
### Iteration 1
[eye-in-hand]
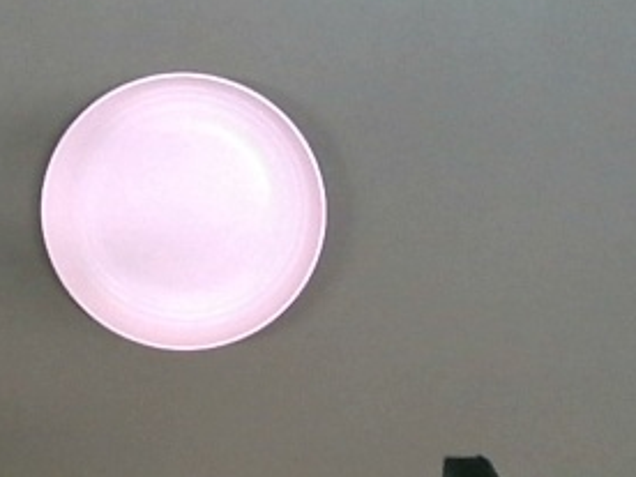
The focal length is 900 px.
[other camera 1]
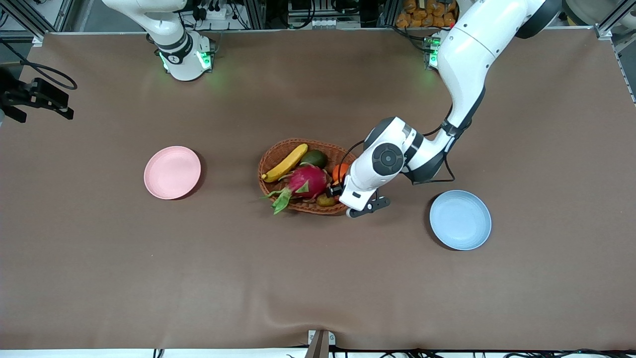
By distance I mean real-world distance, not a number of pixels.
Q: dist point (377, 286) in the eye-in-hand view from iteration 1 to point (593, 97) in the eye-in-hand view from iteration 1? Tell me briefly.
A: Just about 204 mm.

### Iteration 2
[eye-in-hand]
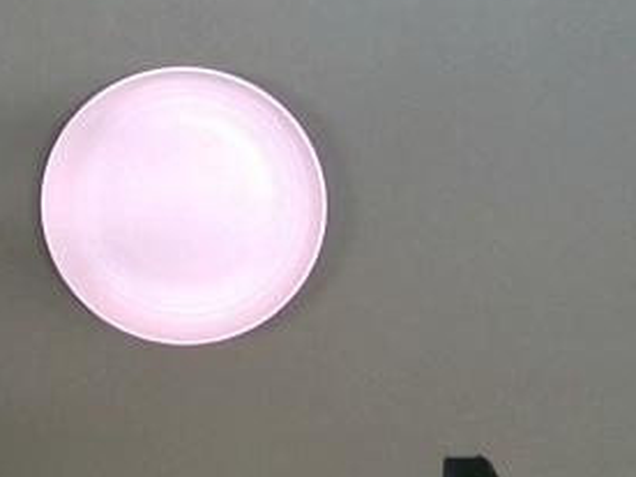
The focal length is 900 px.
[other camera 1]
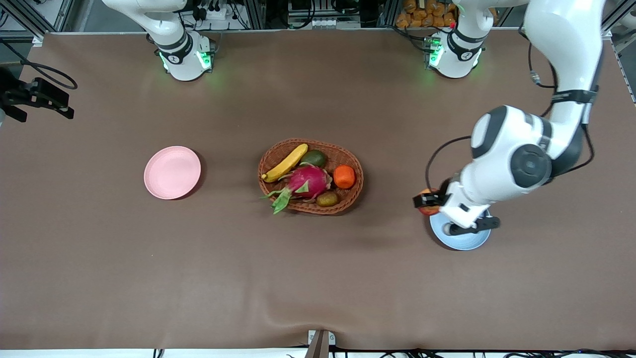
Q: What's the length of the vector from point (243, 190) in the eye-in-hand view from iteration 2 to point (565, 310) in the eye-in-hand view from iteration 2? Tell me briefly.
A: Somewhere around 255 mm.
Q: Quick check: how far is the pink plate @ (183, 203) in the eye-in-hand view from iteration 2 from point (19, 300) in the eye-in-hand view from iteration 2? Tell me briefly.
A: About 143 mm, straight-line.
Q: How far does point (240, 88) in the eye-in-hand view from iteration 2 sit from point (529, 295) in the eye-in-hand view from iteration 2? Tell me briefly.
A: Approximately 262 mm.
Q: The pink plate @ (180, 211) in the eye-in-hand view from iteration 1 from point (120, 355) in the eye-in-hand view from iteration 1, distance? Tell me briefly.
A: It's about 122 mm.
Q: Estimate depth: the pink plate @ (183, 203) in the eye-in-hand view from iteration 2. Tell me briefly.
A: About 629 mm.
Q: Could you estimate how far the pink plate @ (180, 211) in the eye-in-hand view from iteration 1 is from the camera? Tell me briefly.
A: I'd say 630 mm.
